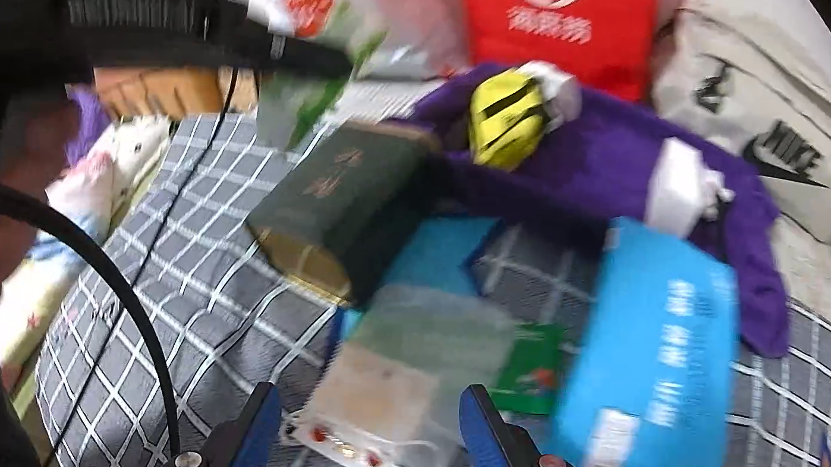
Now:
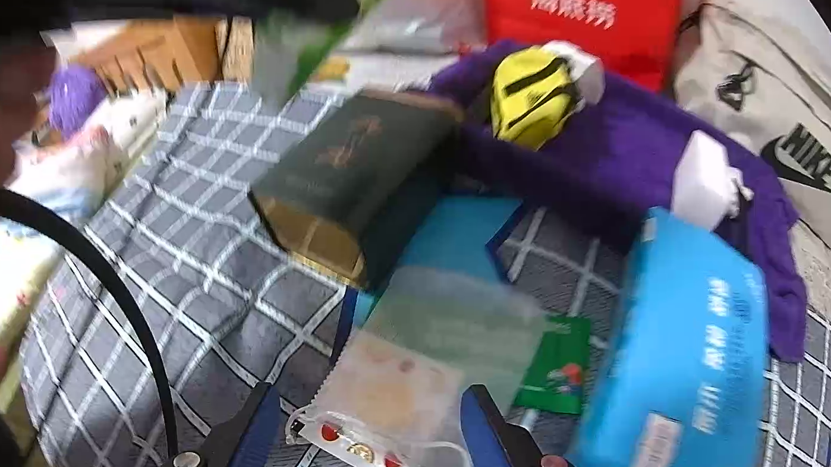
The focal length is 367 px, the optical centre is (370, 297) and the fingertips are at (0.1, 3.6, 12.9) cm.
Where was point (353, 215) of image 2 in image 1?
[337, 241]
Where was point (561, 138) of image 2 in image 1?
[537, 156]
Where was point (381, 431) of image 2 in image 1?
[365, 432]
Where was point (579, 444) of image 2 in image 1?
[550, 441]
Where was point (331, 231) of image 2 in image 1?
[321, 255]
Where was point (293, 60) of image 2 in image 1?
[293, 115]
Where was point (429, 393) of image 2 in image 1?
[408, 398]
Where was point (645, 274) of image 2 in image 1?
[607, 282]
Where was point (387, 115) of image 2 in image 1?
[368, 147]
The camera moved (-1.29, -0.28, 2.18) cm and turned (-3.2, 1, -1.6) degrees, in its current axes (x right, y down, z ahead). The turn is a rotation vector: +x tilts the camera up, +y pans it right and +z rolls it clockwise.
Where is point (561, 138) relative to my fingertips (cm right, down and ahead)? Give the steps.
Match in image 1: (537, 156)
Lens distortion: too large to triangulate
Estimated depth ~ 25.6 cm
Right of the camera ~ 15.9 cm
Down from the camera ~ -13.3 cm
From the fingertips = (right, down, depth) - fingertips = (15.9, -13.3, 25.6) - (0.1, 3.6, 12.9) = (15.8, -16.9, 12.7) cm
Between the fingers? no
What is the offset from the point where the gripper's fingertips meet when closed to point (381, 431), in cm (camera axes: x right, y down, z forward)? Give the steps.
Match in image 1: (365, 432)
Lens distortion: small
With the camera's turn undone = (365, 432) rotated by (3.2, -1, 1.6) degrees = (355, 409)
Shift in x = 355 - 381 = -26 px
Pixels from centre = 355 - 370 = -15 px
Depth = (focal length * move right - pixels from centre * move ahead) / shift = (367 * (-1.29) - (-15) * 2.18) / (-26) = (-473.43 - (-32.7)) / (-26) = -440.73 / (-26) = 17.0 cm
Right of the camera ~ 0.5 cm
Down from the camera ~ 6.5 cm
From the fingertips = (right, down, depth) - fingertips = (0.5, 6.5, 17.0) - (0.1, 3.6, 12.9) = (0.4, 2.9, 4.1) cm
Between the fingers? no
